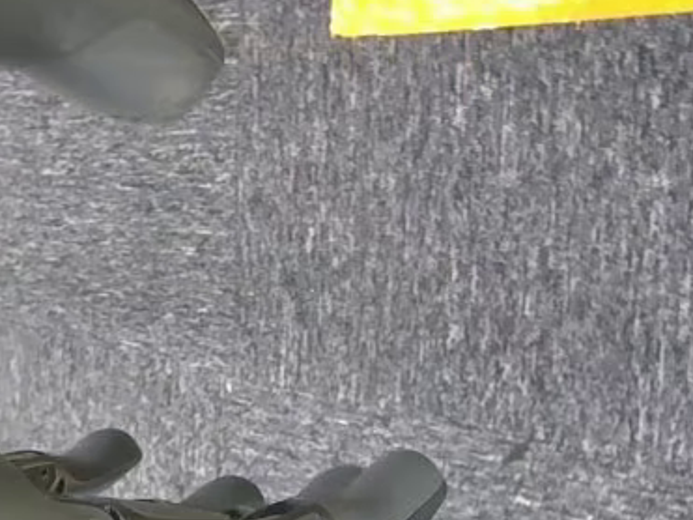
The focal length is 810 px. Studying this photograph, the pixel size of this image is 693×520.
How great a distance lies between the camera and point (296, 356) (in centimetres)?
73.8

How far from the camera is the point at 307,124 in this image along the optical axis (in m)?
0.715

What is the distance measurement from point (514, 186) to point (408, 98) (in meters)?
0.112

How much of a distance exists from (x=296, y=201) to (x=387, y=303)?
0.126 m

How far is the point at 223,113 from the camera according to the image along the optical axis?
76.0cm

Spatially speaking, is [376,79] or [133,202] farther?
[133,202]

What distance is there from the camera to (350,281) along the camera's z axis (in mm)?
704

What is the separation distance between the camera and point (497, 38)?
24.67 inches

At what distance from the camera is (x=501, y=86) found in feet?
2.057

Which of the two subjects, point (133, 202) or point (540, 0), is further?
point (133, 202)

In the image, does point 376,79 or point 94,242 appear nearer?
point 376,79

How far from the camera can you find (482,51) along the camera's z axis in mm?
632

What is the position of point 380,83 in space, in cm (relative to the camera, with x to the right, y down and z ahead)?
(2.5, -14.4, 67.6)

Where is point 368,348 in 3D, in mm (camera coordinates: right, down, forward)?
(17, 76, 699)

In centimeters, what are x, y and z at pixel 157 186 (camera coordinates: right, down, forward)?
(-19.4, -7.6, 80.9)

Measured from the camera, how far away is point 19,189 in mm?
923

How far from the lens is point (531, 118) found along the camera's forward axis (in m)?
0.618

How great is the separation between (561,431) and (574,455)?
1.9 cm

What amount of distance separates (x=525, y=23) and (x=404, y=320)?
24.6 centimetres

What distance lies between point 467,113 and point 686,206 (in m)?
0.167

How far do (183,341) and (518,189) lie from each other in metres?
0.368
